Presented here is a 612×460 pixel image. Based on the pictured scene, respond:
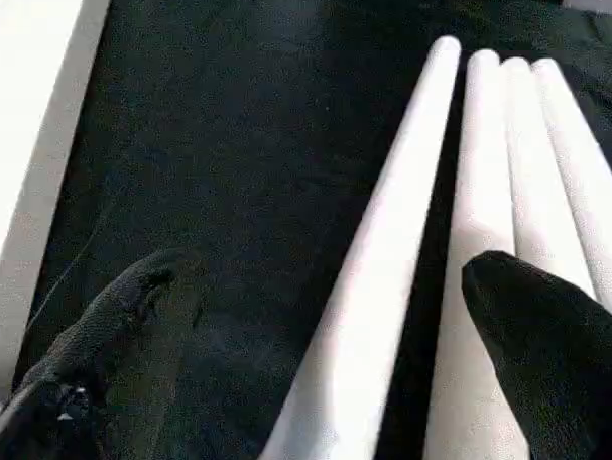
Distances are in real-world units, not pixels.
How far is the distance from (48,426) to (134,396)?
0.01 m

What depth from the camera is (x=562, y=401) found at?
0.214 feet

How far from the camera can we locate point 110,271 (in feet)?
0.77

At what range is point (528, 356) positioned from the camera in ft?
0.24

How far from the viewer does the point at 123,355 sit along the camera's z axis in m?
0.06

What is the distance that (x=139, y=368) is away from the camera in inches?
2.62

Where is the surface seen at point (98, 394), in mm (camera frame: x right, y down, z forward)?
(-30, 24, 57)

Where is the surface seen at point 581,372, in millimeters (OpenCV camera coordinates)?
(44, 23, 63)

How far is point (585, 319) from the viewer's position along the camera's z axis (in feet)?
0.22

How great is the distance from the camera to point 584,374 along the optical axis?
6.3cm

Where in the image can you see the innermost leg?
(387, 247)

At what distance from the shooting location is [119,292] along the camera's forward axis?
0.07 meters
